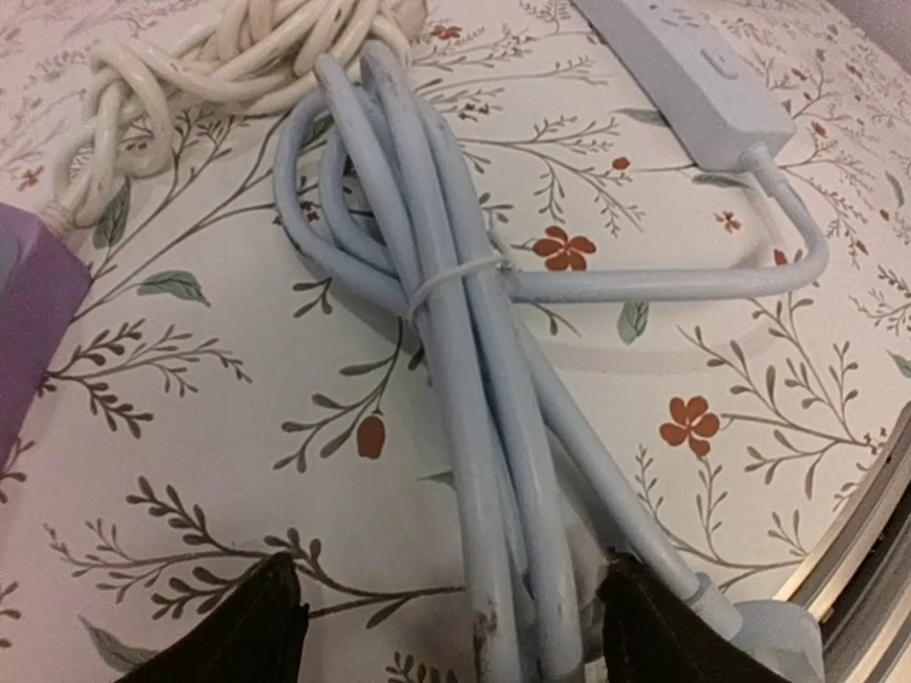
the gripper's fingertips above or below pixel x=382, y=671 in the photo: above
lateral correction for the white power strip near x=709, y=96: 9.3 centimetres right
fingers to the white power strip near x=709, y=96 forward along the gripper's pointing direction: 10.6 centimetres
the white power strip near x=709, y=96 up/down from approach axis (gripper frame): 10.4 centimetres up
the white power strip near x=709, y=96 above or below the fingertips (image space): above
